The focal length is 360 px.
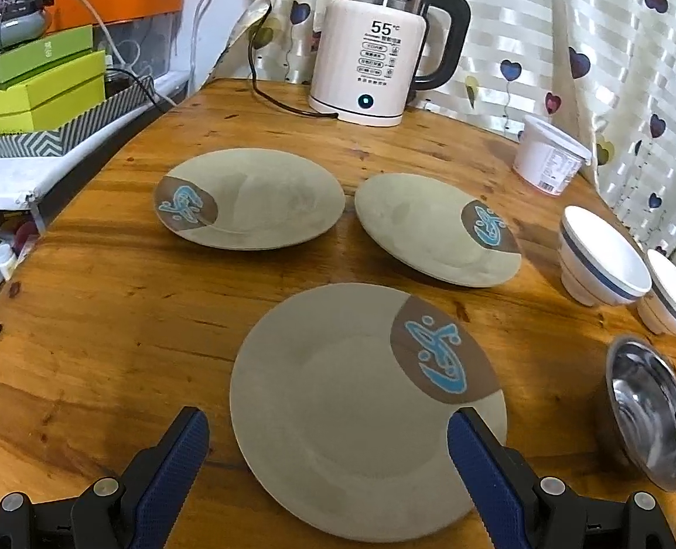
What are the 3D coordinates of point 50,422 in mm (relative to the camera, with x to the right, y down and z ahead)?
(-153, 74, 133)

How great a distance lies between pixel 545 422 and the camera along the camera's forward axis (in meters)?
0.191

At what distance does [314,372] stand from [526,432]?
137 mm

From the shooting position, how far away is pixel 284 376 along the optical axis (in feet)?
0.579

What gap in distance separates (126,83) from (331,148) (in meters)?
0.352

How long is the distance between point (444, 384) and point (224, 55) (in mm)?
581

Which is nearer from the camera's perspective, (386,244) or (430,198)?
(386,244)

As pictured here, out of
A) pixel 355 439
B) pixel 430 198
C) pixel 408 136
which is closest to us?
pixel 355 439

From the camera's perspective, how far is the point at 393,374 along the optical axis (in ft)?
0.638

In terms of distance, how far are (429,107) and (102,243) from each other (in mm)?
597

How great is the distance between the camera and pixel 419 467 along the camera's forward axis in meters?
0.156

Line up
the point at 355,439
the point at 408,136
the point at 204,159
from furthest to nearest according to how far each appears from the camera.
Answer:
the point at 408,136, the point at 204,159, the point at 355,439

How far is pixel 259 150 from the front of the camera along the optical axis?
1.057 ft

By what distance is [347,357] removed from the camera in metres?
0.196

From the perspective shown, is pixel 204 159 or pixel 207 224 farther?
pixel 204 159

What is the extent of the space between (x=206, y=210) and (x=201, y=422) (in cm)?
19.2

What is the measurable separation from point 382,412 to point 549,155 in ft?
1.447

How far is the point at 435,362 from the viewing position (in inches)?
7.98

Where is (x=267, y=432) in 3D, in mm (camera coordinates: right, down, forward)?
(-32, 72, 150)

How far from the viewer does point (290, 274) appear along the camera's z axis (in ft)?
0.787

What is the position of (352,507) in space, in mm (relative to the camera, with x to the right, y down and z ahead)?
(7, 101, 134)

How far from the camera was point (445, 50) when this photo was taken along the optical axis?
1.508 ft

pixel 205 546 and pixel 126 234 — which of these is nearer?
pixel 205 546
